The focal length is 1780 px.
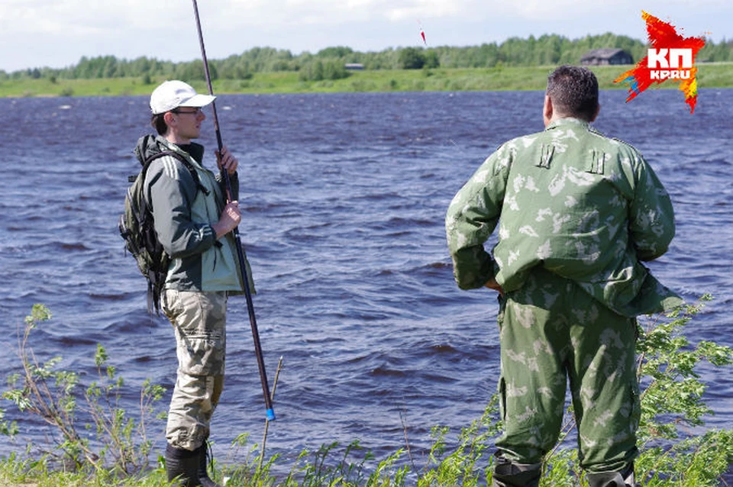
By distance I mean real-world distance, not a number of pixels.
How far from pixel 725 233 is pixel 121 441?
23003 mm

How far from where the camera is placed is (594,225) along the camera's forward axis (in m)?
7.65

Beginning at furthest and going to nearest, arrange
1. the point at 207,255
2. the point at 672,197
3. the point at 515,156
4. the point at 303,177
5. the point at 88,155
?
the point at 88,155 → the point at 303,177 → the point at 672,197 → the point at 207,255 → the point at 515,156

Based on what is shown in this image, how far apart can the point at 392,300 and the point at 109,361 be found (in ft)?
20.4

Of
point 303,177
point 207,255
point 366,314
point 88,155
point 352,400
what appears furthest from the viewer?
point 88,155

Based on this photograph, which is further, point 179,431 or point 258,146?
point 258,146

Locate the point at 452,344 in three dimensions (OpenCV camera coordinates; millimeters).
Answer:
(1004, 1183, 20841)

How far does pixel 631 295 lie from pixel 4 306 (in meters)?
18.2

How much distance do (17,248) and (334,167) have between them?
79.8 feet

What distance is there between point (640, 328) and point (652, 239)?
3.00 meters

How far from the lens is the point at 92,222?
39101 millimetres

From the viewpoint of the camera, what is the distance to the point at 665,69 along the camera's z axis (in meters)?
14.1

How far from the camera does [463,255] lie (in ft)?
26.3

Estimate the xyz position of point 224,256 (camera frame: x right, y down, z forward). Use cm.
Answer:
(-75, 7, 939)

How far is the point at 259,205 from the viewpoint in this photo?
42.2 metres

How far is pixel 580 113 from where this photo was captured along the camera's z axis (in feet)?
26.0

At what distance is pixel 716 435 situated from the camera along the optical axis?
11.9 m

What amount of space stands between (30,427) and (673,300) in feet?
29.7

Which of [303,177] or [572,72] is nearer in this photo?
[572,72]

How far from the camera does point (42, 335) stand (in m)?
22.2

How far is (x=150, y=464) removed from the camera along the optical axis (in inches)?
500

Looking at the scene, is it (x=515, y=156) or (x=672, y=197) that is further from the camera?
(x=672, y=197)

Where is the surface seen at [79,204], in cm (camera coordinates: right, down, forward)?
(-702, -94, 4353)
